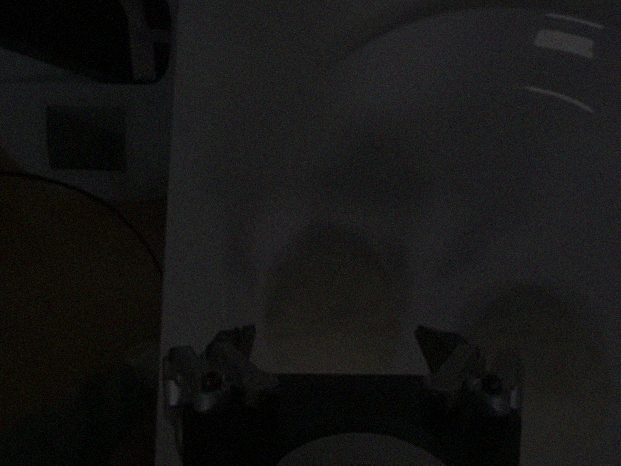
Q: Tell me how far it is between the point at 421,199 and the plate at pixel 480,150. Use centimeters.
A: 4.6
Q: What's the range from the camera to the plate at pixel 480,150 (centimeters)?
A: 25.5
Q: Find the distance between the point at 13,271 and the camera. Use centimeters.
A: 112.7
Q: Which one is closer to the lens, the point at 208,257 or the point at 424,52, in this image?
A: point at 424,52
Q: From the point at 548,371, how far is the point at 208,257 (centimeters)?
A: 21.2
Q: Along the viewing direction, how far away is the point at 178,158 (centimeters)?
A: 28.5
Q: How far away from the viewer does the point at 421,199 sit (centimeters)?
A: 26.1
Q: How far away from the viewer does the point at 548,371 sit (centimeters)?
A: 22.1
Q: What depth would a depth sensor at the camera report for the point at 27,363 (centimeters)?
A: 112.9
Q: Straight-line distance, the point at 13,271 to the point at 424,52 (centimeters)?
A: 124.8
